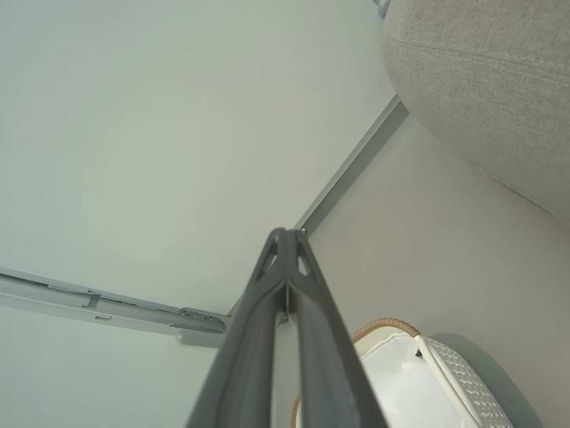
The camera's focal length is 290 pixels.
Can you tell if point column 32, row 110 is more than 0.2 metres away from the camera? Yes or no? Yes
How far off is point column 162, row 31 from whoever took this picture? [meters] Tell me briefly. Point column 162, row 31 sits about 0.506 metres away.
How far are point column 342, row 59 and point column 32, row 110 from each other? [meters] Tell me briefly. It's about 0.615 metres.
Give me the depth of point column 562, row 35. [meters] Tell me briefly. Depth: 0.157 metres.
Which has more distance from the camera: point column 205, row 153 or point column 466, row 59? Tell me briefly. It's point column 205, row 153.
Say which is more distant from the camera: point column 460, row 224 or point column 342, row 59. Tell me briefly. Point column 342, row 59 is the more distant one.
